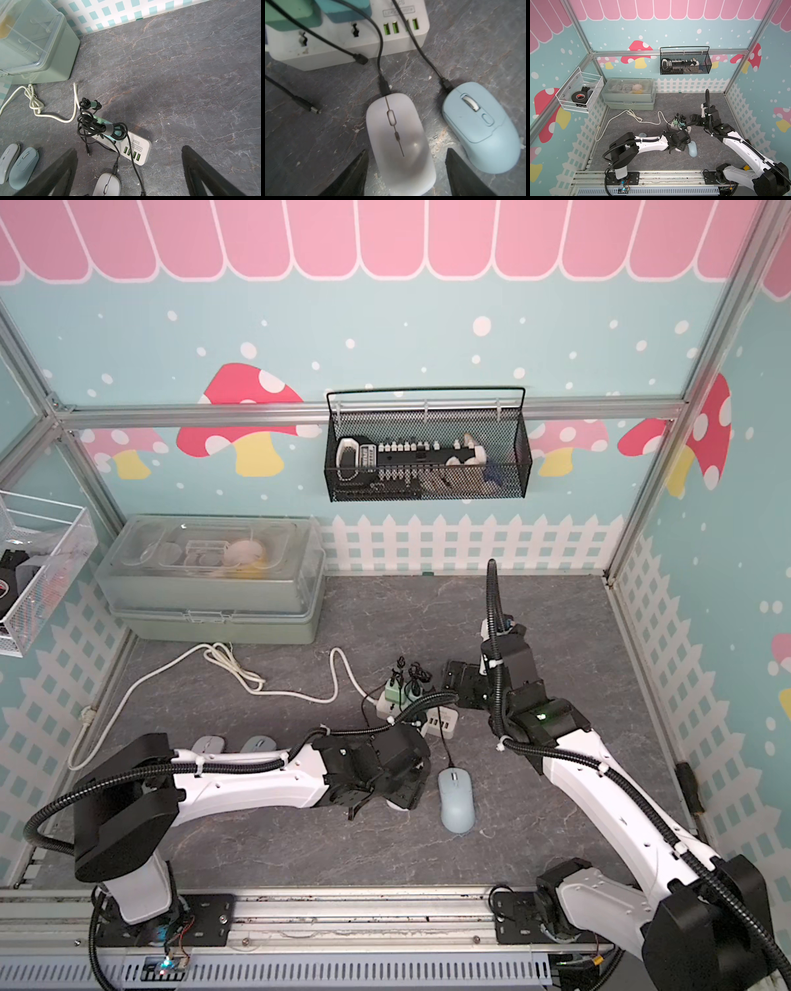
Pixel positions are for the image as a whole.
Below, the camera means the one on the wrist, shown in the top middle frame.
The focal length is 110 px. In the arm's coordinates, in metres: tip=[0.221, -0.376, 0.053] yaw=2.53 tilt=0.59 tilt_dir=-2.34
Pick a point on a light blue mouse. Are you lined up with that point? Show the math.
Light blue mouse: at (480, 127)
Going straight down, the gripper lands at: (405, 150)
Error right in the picture ≈ 0.076 m
Error up in the picture ≈ 0.021 m
Picture right, in the arm's axes = (cos(yaw), sin(yaw)) = (cos(2.53), sin(2.53)) = (-0.819, 0.574)
Picture up, in the arm's axes = (-sin(yaw), cos(yaw)) = (-0.574, -0.819)
Move = error right × picture right + error up × picture up = 0.076 × (-0.819, 0.574) + 0.021 × (-0.574, -0.819) = (-0.074, 0.026) m
Goal = tip + move = (0.221, -0.376) + (-0.074, 0.026) = (0.147, -0.350) m
Distance to move = √((-0.074)² + 0.026²) = 0.078 m
Lined up (within 0.02 m)? 0.078 ≥ 0.02, so no
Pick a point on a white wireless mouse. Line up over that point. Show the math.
White wireless mouse: at (397, 135)
Going straight down, the gripper lands at: (405, 150)
Error right in the picture ≈ -0.008 m
Error up in the picture ≈ 0.014 m
Picture right, in the arm's axes = (cos(yaw), sin(yaw)) = (cos(2.53), sin(2.53)) = (-0.819, 0.574)
Picture up, in the arm's axes = (-sin(yaw), cos(yaw)) = (-0.574, -0.819)
Move = error right × picture right + error up × picture up = -0.008 × (-0.819, 0.574) + 0.014 × (-0.574, -0.819) = (-0.001, -0.016) m
Goal = tip + move = (0.221, -0.376) + (-0.001, -0.016) = (0.220, -0.392) m
Distance to move = √((-0.001)² + (-0.016)²) = 0.016 m
Lined up to begin with (within 0.02 m)? 0.016 < 0.02, so yes
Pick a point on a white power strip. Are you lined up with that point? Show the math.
White power strip: at (350, 38)
Going straight down, the gripper lands at: (405, 150)
Error right in the picture ≈ -0.056 m
Error up in the picture ≈ 0.104 m
Picture right, in the arm's axes = (cos(yaw), sin(yaw)) = (cos(2.53), sin(2.53)) = (-0.819, 0.574)
Picture up, in the arm's axes = (-sin(yaw), cos(yaw)) = (-0.574, -0.819)
Move = error right × picture right + error up × picture up = -0.056 × (-0.819, 0.574) + 0.104 × (-0.574, -0.819) = (-0.014, -0.117) m
Goal = tip + move = (0.221, -0.376) + (-0.014, -0.117) = (0.207, -0.493) m
Distance to move = √((-0.014)² + (-0.117)²) = 0.118 m
Lined up (within 0.02 m)? 0.118 ≥ 0.02, so no
